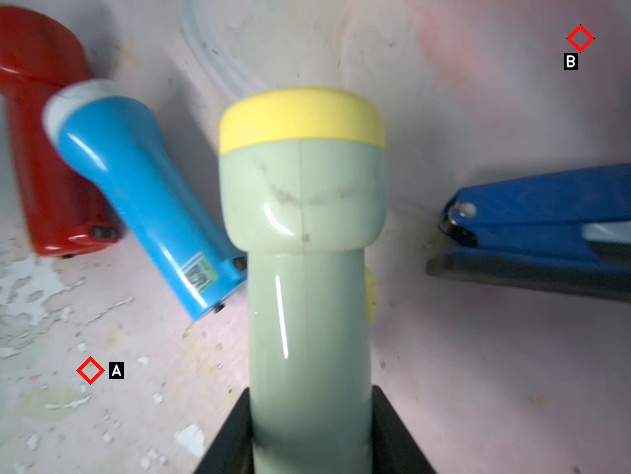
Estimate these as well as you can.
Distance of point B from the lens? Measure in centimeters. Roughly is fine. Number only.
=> 13
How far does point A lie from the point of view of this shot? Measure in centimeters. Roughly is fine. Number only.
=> 17
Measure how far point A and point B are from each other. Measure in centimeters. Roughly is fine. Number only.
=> 32
